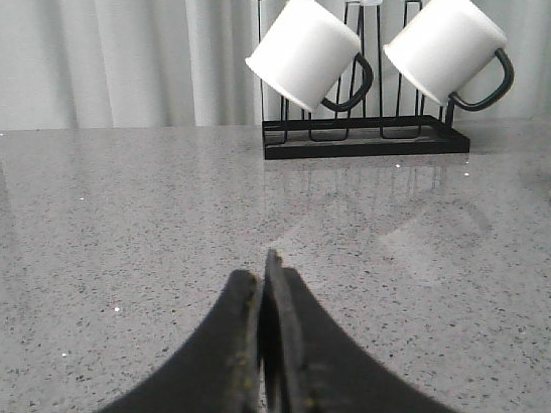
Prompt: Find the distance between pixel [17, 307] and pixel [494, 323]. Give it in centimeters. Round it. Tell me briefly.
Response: Pixel [17, 307] and pixel [494, 323] are 27 centimeters apart.

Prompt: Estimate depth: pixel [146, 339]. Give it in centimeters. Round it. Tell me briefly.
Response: Relative to the camera, pixel [146, 339] sits at a depth of 26 centimeters.

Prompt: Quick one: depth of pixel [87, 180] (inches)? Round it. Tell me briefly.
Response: The z-distance from the camera to pixel [87, 180] is 20 inches.

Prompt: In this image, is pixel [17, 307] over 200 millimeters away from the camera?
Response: Yes.

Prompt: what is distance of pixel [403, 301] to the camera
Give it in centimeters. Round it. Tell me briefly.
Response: From the lens, pixel [403, 301] is about 29 centimeters away.

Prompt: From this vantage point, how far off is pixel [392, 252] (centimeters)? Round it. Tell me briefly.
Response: Pixel [392, 252] sits 35 centimeters from the camera.

